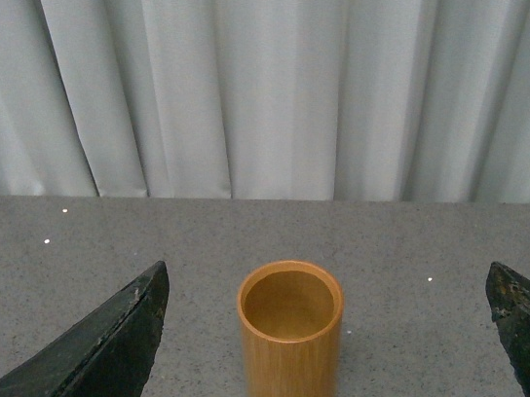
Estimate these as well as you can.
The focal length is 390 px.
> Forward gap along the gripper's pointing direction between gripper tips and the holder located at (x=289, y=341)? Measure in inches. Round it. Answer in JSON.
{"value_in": 4}
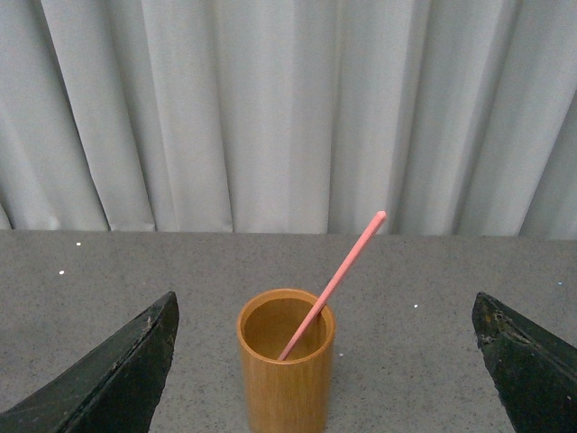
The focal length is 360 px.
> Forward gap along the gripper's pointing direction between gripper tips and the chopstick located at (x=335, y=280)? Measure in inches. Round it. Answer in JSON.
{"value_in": 6}
